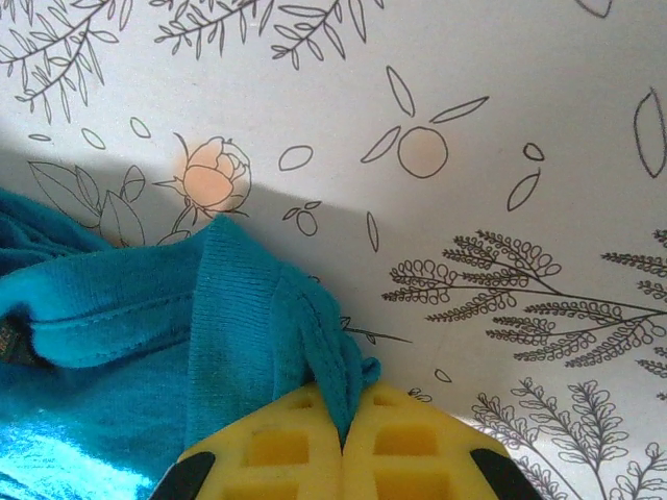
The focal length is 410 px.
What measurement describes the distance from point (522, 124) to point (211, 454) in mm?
73

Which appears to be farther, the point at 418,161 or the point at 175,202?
the point at 175,202

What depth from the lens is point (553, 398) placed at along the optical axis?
8.2cm

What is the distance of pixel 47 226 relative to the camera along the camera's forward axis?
111 mm

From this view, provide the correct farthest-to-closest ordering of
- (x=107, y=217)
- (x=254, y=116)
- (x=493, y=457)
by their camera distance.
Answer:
(x=107, y=217) → (x=254, y=116) → (x=493, y=457)

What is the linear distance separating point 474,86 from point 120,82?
76 millimetres

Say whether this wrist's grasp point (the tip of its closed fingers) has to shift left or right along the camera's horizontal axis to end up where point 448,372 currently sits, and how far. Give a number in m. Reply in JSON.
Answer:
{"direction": "right", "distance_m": 0.023}

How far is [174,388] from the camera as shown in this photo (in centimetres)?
10.2

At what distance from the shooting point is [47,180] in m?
0.110

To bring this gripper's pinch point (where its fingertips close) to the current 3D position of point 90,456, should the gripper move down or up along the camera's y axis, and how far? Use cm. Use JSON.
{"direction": "down", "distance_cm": 2.3}

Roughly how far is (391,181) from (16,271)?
0.297 ft

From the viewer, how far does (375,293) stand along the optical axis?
3.45 inches

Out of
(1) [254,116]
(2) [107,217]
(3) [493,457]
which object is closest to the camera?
(3) [493,457]

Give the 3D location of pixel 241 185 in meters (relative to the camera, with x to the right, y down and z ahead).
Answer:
(-0.021, -0.014, 0.090)

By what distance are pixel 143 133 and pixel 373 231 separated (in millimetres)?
58

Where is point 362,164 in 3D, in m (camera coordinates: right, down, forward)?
(0.005, -0.017, 0.079)

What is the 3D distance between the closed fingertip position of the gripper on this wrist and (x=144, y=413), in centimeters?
5.4

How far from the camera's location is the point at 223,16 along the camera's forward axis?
0.077 meters

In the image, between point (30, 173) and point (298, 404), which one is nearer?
point (298, 404)

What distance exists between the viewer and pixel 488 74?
0.066 m

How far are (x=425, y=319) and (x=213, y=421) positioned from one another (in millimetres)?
54

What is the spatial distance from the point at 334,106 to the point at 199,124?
3.1cm

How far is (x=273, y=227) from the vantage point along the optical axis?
0.297ft

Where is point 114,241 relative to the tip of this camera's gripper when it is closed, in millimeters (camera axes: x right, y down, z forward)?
(-61, -38, 16)

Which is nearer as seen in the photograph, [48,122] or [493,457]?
[493,457]

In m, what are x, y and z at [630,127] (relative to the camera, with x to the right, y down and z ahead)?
(0.045, -0.019, 0.062)

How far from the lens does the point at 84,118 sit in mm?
98
